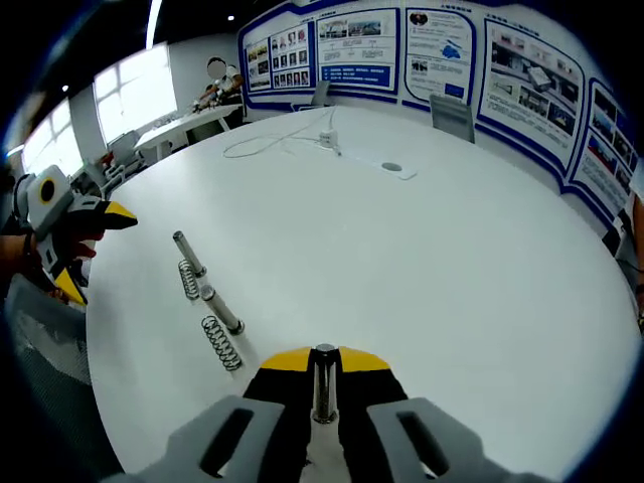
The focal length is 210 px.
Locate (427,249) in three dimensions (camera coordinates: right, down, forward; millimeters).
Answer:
(118, 0, 228)

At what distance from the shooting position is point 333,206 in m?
0.285

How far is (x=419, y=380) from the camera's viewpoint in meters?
0.130

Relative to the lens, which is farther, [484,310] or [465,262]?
[465,262]

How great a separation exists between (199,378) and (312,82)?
3.169 meters

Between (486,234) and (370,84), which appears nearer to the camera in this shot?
(486,234)

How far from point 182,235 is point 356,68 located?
8.418ft

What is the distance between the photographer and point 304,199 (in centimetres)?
29.8

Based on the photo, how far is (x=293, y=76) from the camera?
236.1 cm

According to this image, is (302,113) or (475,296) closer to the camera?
(475,296)

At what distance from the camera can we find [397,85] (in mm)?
1562

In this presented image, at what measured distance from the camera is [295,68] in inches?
88.02

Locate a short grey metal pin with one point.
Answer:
(322, 386)

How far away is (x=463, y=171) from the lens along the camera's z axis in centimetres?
39.7

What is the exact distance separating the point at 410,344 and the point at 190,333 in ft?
0.642

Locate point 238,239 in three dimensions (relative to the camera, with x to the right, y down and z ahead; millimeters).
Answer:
(-105, -11, 243)

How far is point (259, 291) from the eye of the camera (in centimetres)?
19.3

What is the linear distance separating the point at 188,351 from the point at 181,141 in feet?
15.460
